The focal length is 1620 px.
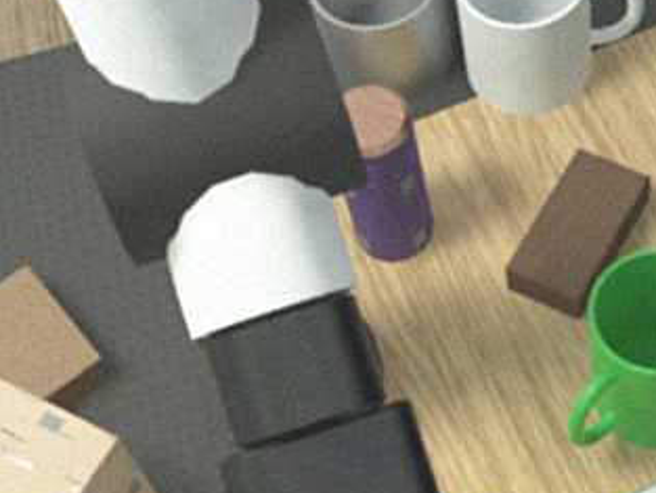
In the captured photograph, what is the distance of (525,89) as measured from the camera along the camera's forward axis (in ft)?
3.59

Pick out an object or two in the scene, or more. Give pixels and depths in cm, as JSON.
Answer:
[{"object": "box", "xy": [34, 340], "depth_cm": 105.9}, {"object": "block", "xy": [577, 233], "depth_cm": 103.1}]

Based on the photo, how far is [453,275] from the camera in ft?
3.49

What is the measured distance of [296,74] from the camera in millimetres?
536

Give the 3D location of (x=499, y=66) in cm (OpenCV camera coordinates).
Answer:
(11.5, -12.1, 107.9)

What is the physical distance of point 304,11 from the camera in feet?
1.78

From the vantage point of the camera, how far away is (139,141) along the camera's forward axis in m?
0.53

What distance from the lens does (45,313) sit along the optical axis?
106.8cm

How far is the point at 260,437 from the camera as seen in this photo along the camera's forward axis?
0.54m

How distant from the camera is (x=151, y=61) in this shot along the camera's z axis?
20.77 inches

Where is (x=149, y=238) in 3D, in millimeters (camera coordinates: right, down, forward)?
(-59, -3, 550)
